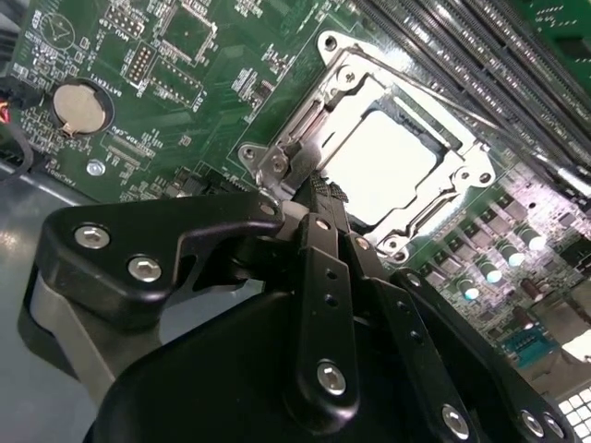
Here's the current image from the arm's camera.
In the depth comparison of the surface at <366, 275> and the surface at <440, 285>, the closer one is the surface at <366, 275>.
Taking the surface at <103, 257> as the reference, the surface at <18, 111> is farther away by 8.3 cm.
From the lens, the surface at <392, 339> is about 8.0 cm away.
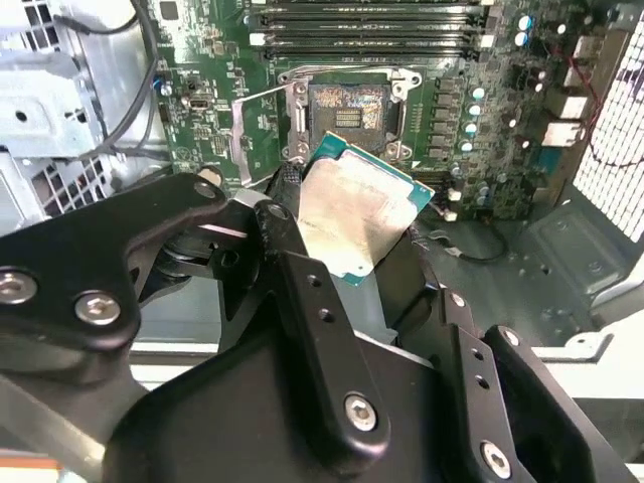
In the depth comparison of the surface at <605, 373> and the surface at <66, 35>, the closer one is the surface at <605, 373>.
Taking the surface at <407, 65> as the reference, the surface at <171, 161> is farther away by 4.8 cm.
From the lens, the surface at <520, 50> is about 27.1 cm away.
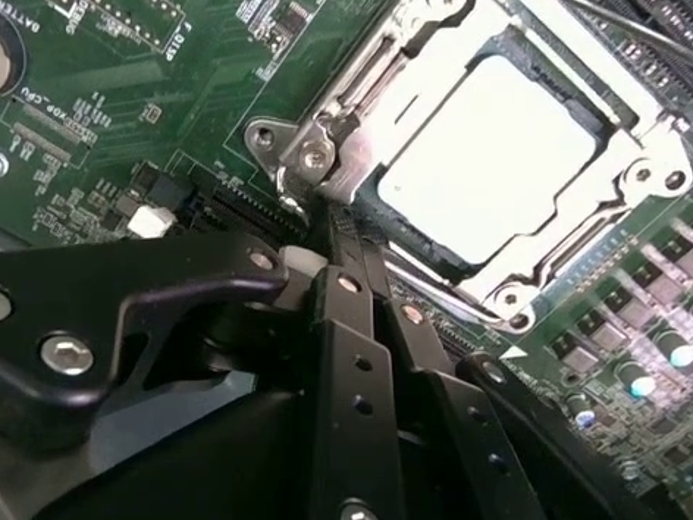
In the depth comparison of the surface at <538, 66> and the surface at <684, 485>, the closer one is the surface at <538, 66>.
From the lens, the surface at <604, 93> is about 14.7 cm away.
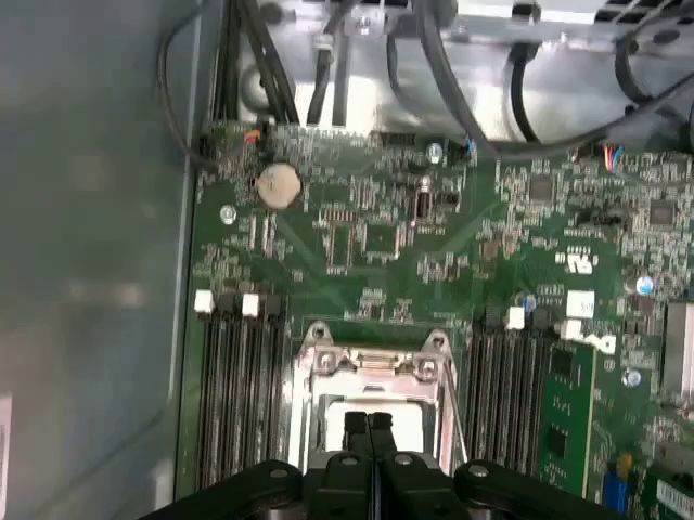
From the lens, the surface at <284, 161> is about 20.2 cm away.
